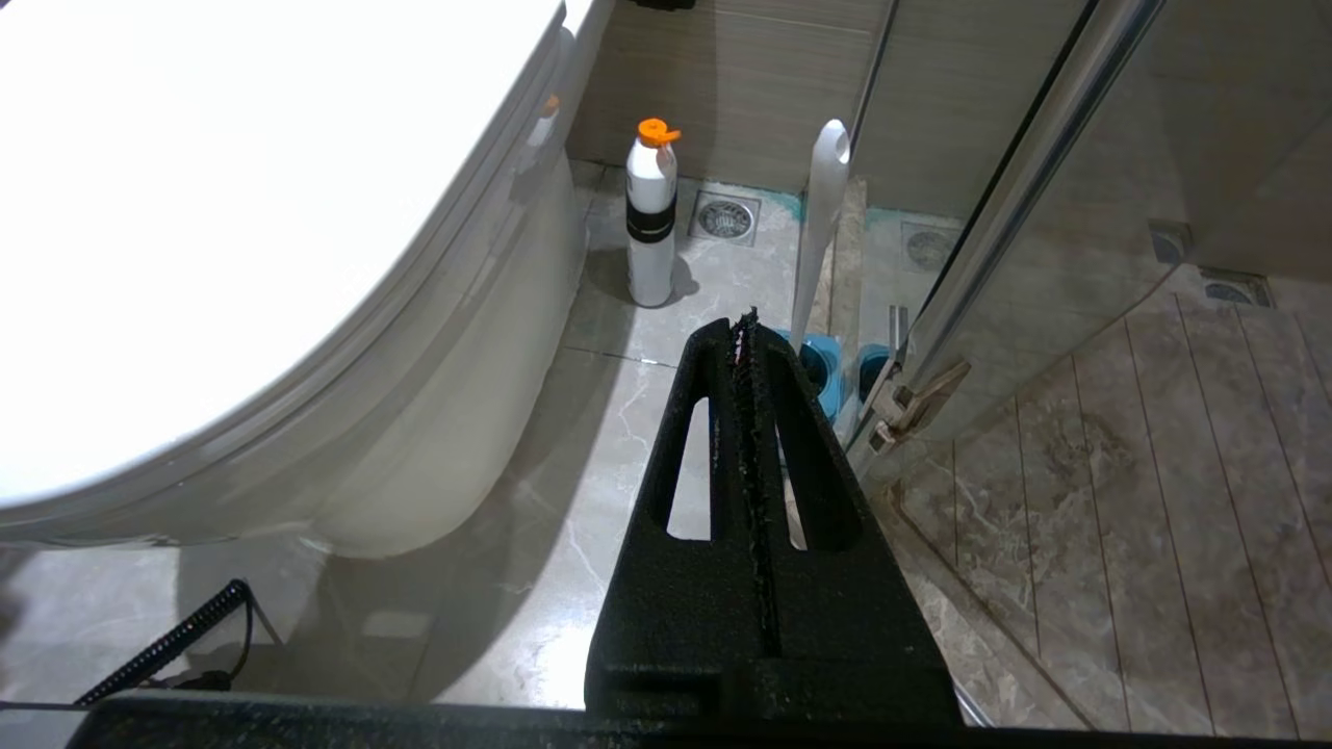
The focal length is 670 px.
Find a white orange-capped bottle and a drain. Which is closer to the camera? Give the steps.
White orange-capped bottle: at (649, 164), depth ≈ 71.1 cm
Drain: at (723, 216), depth ≈ 98.7 cm
Compare the depths: 71.1 < 98.7
Answer: white orange-capped bottle
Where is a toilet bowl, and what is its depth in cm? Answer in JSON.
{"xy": [293, 248], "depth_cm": 37.1}
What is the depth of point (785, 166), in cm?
98.0
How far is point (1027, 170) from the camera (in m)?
0.31
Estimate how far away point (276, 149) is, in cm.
41.3
